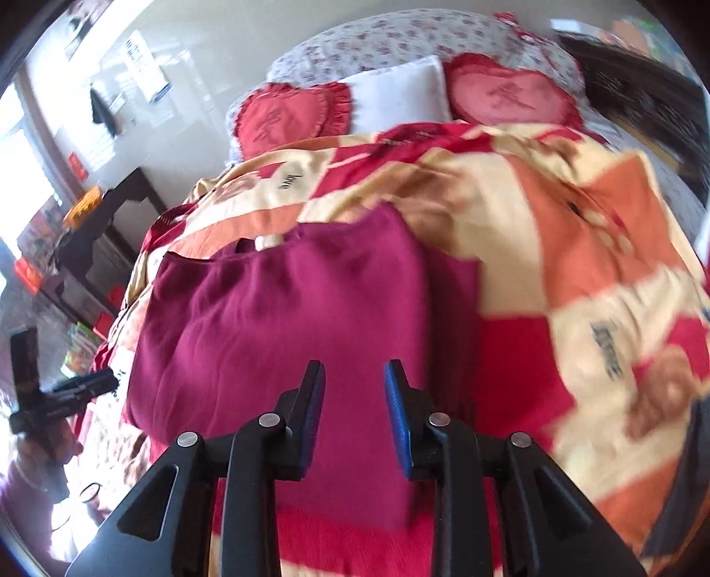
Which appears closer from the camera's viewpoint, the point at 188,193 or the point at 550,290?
the point at 550,290

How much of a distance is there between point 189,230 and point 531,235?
0.556 meters

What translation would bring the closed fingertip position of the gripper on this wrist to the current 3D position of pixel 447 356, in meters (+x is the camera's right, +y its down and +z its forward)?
(0.061, 0.002, 0.044)

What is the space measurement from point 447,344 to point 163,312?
12.89 inches

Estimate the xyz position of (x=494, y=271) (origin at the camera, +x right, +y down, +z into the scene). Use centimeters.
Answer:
(12.0, -2.4, 21.5)

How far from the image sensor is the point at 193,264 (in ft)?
1.022

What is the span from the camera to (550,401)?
15.0cm

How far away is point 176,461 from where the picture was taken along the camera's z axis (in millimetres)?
54

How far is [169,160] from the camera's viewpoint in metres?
1.230

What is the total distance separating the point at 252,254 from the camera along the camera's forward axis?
0.295 meters

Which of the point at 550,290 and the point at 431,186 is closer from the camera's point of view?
the point at 550,290

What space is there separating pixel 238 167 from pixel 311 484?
22.68 inches

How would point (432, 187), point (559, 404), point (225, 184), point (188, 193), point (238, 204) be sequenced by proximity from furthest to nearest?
1. point (188, 193)
2. point (225, 184)
3. point (238, 204)
4. point (432, 187)
5. point (559, 404)

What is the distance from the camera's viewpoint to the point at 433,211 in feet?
0.815

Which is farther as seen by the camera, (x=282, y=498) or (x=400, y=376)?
(x=282, y=498)

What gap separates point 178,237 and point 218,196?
12.4 centimetres

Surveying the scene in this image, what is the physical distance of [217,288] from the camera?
0.286 m

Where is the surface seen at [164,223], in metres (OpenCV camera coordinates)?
(-0.487, -0.190, 0.552)

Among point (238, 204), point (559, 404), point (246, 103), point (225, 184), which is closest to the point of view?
point (559, 404)

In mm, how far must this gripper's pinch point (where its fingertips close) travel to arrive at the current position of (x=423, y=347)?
59

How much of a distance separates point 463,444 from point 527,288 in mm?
197

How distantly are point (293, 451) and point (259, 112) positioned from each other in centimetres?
95.3

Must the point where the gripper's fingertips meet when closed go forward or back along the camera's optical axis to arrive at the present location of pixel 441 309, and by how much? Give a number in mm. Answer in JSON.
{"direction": "forward", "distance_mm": 58}

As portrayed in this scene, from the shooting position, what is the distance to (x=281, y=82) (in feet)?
2.296

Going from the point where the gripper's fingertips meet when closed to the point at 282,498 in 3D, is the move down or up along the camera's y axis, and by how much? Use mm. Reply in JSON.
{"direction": "down", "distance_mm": 111}

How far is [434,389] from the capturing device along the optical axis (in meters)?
0.164

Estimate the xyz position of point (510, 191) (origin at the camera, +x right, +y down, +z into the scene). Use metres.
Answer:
(0.169, -0.117, 0.248)
